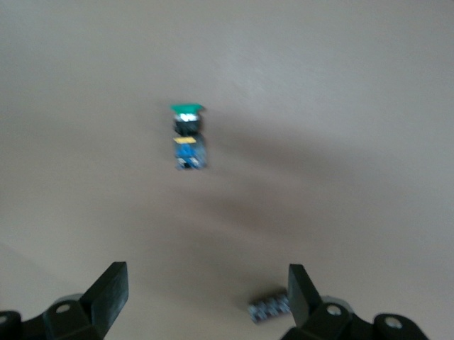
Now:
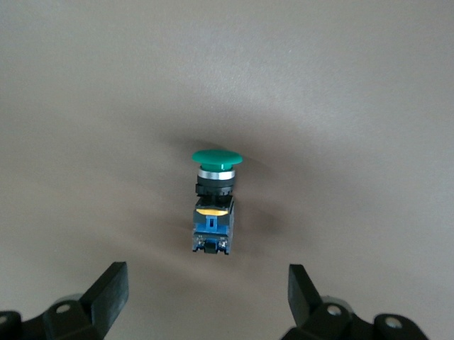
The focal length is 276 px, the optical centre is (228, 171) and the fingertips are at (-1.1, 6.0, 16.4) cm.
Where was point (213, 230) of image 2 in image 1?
[189, 154]
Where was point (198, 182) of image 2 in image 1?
[175, 124]
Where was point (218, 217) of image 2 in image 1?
[190, 144]
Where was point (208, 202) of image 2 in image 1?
[183, 136]
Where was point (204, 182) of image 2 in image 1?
[179, 124]
